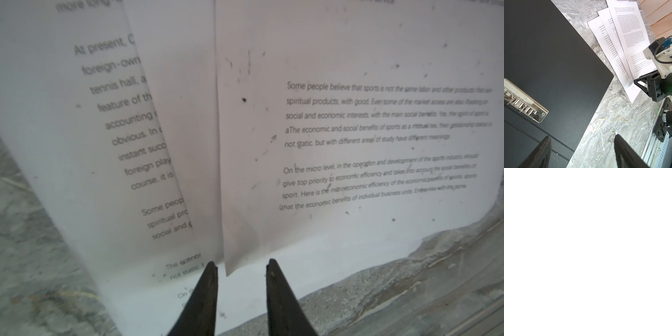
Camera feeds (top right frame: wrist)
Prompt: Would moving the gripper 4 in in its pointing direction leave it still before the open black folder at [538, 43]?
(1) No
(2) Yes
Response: 2

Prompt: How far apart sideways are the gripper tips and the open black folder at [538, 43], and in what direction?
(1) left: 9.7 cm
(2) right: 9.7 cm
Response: 1

